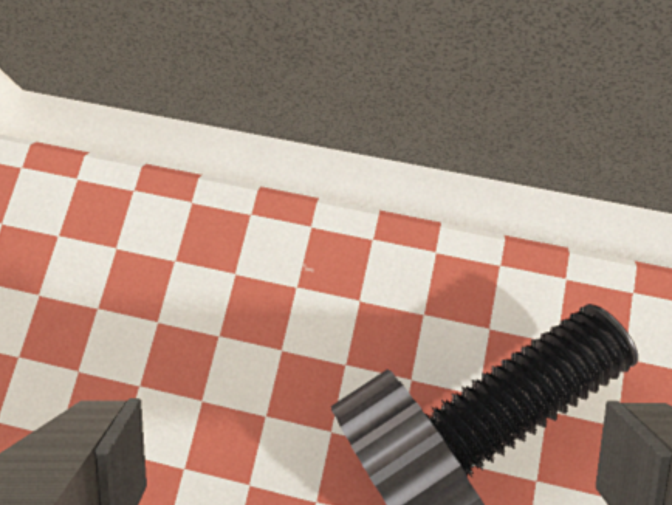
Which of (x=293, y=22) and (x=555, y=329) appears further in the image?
(x=293, y=22)

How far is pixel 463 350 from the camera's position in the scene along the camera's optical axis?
0.489ft

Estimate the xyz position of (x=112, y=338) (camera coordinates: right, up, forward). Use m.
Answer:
(-0.056, -0.021, 0.153)

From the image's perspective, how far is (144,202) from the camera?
0.528ft

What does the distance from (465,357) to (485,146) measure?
687 mm

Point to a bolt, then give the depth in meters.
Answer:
(474,428), 0.120 meters

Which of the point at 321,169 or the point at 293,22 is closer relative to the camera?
the point at 293,22

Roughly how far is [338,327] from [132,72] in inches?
29.80

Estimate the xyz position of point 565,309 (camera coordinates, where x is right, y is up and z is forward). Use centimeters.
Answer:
(5.6, -1.4, 15.1)

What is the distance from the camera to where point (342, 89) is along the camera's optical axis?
28.84 inches

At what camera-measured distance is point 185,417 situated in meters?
0.148

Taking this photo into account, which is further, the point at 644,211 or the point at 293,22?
the point at 644,211

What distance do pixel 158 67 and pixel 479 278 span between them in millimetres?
722

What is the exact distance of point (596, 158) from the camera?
2.507ft

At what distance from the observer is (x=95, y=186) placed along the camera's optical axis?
163mm

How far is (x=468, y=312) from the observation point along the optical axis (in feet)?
0.497

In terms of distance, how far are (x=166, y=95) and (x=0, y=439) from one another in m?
0.774

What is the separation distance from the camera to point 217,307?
0.154m
